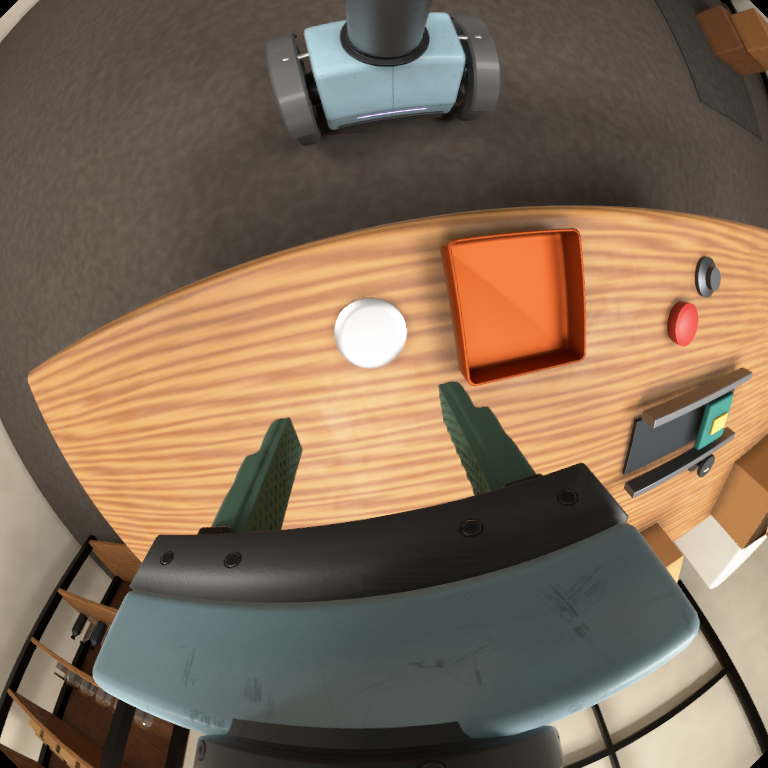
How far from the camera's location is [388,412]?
1.067 feet

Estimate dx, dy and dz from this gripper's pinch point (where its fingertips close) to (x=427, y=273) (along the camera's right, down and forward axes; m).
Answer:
(0.047, -0.115, 0.121)

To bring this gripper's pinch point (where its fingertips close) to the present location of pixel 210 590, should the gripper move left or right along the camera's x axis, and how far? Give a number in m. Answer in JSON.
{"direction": "left", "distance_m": 0.027}

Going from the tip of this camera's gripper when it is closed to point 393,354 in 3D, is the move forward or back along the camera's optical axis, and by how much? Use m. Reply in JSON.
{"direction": "forward", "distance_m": 0.143}

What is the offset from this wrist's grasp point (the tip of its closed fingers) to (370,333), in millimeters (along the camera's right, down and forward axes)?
(-4, -62, 134)

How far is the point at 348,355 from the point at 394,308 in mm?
60

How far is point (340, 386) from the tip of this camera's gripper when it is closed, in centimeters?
16.4

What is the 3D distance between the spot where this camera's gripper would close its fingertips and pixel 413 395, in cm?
17.2

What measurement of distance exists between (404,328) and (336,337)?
6.2 cm

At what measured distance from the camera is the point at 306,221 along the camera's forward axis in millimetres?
898

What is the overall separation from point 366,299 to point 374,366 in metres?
0.063

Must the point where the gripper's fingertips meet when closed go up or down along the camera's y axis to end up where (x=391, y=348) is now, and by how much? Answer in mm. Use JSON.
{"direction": "up", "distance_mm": 49}

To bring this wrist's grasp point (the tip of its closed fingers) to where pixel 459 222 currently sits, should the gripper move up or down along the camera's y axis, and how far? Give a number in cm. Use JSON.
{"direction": "up", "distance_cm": 16.1}

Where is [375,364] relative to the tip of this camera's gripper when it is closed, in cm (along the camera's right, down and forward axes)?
(0.0, -3.5, 14.6)

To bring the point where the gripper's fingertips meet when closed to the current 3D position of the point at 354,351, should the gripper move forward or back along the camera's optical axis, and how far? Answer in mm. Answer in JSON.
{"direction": "forward", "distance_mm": 139}

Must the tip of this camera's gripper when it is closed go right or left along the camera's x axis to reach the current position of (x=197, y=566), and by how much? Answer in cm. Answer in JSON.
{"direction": "left", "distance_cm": 3.4}

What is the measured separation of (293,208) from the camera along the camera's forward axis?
34.53 inches

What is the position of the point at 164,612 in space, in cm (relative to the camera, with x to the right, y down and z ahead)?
(-4.4, 4.6, 4.2)

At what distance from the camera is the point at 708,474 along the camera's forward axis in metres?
0.443

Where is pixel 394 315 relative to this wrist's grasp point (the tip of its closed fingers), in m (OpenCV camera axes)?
(0.017, -0.078, 0.128)
